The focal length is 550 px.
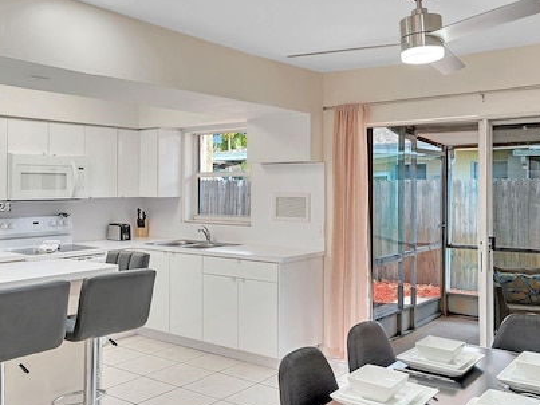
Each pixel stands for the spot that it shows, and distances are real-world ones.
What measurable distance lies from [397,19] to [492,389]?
2.25 m

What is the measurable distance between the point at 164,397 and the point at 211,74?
2.41 meters

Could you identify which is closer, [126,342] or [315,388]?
[315,388]

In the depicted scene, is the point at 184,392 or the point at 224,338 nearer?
the point at 184,392

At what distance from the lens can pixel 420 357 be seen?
2.38 meters

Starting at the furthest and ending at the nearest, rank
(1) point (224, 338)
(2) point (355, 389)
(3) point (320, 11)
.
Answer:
(1) point (224, 338), (3) point (320, 11), (2) point (355, 389)

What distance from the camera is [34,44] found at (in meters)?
2.80

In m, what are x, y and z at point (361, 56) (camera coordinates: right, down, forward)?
(0.71, -1.13, 4.28)

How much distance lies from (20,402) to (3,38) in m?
1.88

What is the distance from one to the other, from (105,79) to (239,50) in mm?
1181

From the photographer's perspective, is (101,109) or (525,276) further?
(101,109)

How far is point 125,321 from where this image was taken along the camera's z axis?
2.83 m

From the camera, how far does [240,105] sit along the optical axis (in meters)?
4.35

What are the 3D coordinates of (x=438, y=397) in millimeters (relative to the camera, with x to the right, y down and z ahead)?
(626, 724, 2023)

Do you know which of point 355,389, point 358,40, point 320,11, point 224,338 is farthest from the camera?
point 224,338

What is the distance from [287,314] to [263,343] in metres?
0.34

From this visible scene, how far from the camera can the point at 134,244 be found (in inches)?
227

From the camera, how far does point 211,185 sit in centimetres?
614

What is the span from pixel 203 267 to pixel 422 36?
3.17 m

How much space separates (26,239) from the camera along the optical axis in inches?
209

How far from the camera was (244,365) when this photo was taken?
15.9ft

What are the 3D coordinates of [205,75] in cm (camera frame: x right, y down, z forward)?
(-45, -88, 379)

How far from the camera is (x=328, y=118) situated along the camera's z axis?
4.96 m
